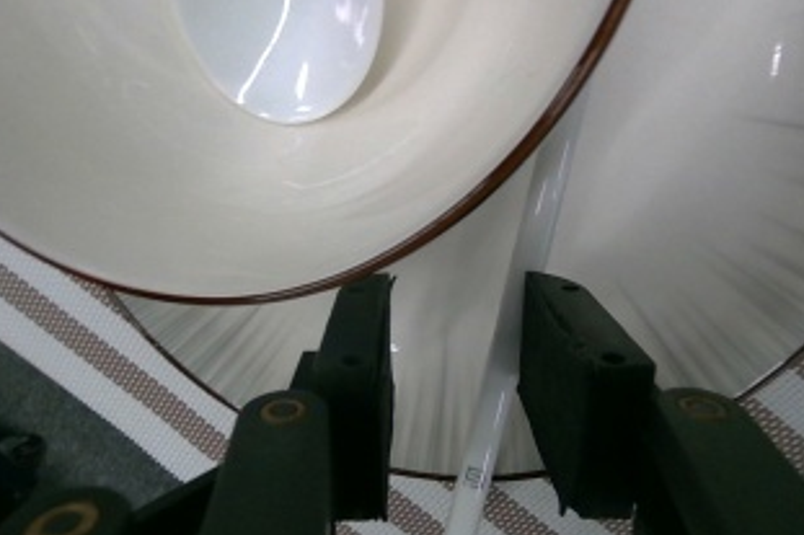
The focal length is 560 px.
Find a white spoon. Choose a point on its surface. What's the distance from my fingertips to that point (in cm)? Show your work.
Where the fingertips would meet: pixel (464, 321), depth ≈ 11.4 cm
White spoon: pixel (280, 32), depth ≈ 11.0 cm
Ahead = object depth − fingertip depth = 11.0 − 11.4 = -0.4 cm
Right of the fingertips ≈ -3.6 cm
Down from the fingertips ≈ -5.7 cm
Straight-line distance = √(ahead² + right² + down²) = √((-0.4)² + (-3.6)² + (-5.7)²) = 6.8 cm
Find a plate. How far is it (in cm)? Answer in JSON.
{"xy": [776, 109], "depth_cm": 11.7}
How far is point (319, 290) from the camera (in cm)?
7.6
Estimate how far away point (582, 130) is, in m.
0.130
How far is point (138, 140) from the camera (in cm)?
10.8
